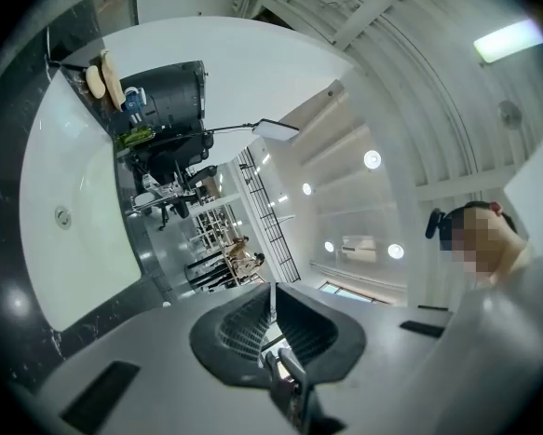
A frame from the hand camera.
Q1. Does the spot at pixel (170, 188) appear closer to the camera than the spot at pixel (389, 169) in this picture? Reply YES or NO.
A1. YES

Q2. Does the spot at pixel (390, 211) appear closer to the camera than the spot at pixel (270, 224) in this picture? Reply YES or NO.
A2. YES

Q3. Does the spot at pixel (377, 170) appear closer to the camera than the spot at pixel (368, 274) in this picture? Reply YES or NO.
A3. YES

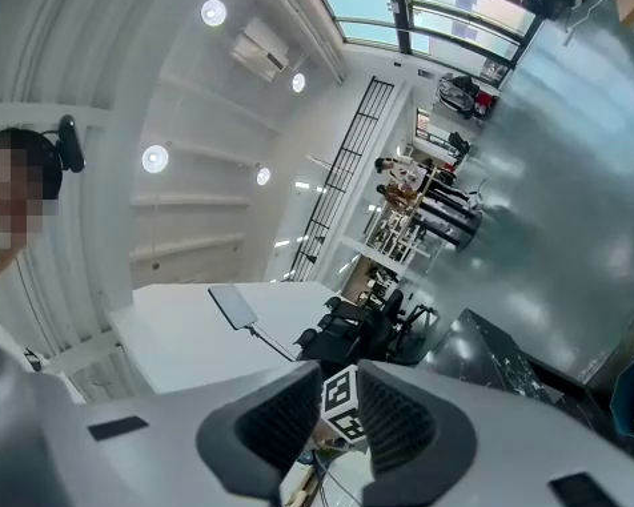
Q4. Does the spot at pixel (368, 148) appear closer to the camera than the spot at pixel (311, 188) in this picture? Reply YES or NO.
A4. YES

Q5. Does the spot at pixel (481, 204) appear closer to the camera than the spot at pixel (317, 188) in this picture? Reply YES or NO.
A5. YES

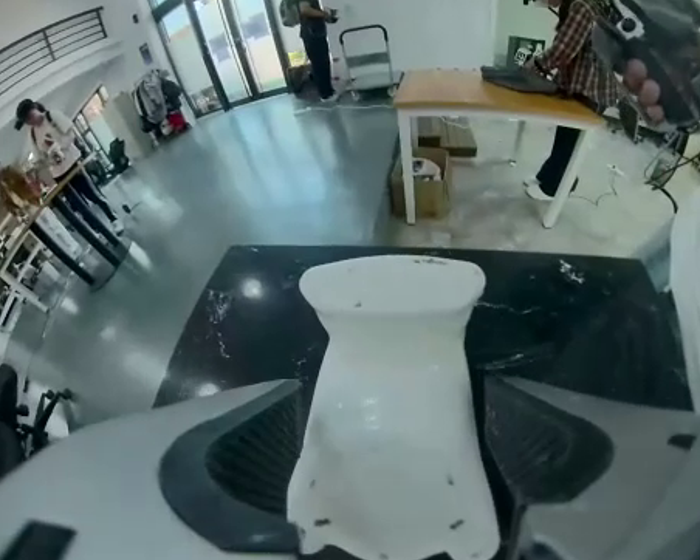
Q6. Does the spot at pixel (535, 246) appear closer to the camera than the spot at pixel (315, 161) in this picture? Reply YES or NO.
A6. YES

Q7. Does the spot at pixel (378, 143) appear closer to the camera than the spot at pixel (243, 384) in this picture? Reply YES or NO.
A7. NO

